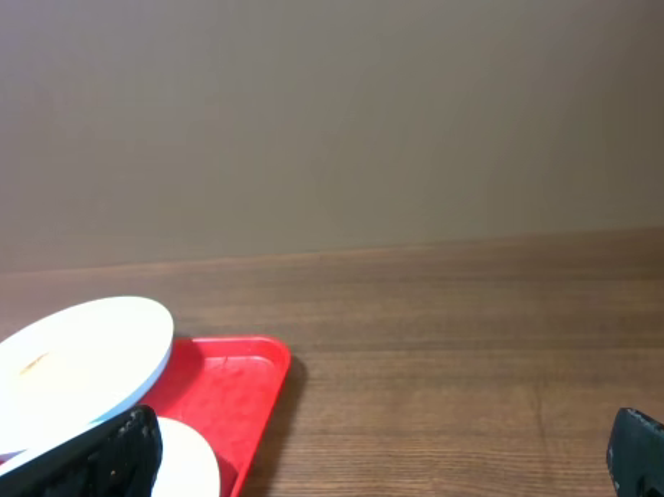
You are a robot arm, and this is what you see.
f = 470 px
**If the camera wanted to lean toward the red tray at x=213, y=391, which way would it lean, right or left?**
Left.

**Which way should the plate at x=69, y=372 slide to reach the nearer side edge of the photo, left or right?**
Left.

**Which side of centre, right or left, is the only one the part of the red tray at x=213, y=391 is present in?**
Left.

